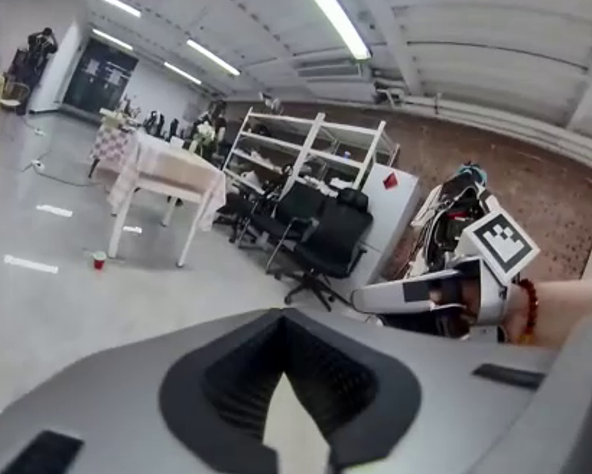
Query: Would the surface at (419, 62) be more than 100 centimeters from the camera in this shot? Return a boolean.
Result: True
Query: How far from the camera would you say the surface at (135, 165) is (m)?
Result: 0.954 meters.
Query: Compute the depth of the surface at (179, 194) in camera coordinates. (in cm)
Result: 124.6 centimeters.
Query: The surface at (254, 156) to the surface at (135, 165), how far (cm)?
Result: 270.7 centimeters.
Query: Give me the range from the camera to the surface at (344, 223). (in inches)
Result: 84.4 inches.
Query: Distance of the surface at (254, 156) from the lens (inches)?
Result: 136.5 inches.
